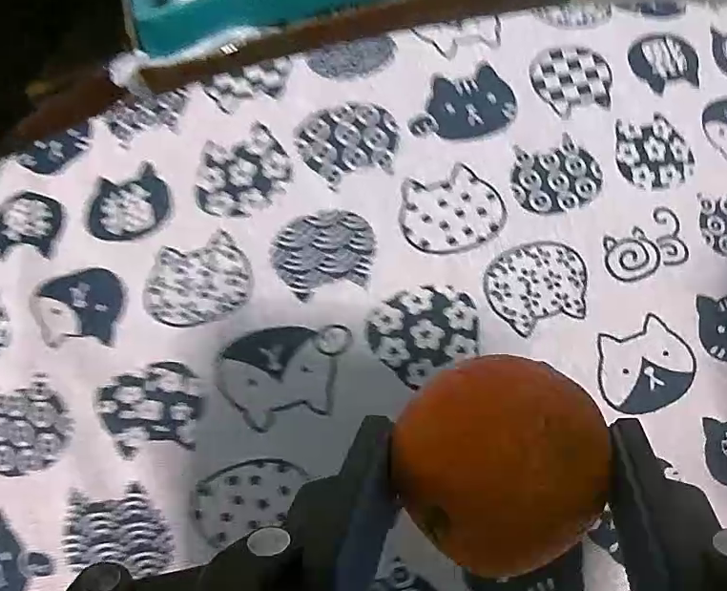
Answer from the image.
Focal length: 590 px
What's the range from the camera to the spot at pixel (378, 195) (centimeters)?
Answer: 23.1 centimeters, roughly.
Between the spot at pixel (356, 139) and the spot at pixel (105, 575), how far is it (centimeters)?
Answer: About 19.2 centimeters apart.
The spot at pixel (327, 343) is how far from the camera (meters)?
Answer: Maybe 0.208 meters.
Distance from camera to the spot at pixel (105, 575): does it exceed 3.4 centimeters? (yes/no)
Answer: yes
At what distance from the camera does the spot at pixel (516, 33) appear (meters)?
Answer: That's 0.244 meters.
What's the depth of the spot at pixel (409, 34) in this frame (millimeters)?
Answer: 247 millimeters.
